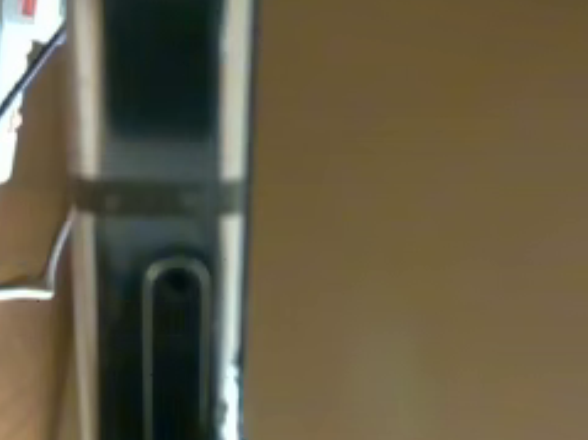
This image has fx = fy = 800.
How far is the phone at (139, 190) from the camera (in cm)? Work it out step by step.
Real size ~ 1.2 cm
Edge pixels: (75, 188), (247, 194)
Size in the image = sqrt((247 - 75)**2 + (194 - 188)**2) = 172 px
Distance from the camera = focal length * real size / size in the image = 800 * 1.2 / 172 = 5.6 cm
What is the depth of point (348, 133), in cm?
92.3
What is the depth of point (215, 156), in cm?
5.6
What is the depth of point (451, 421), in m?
0.893
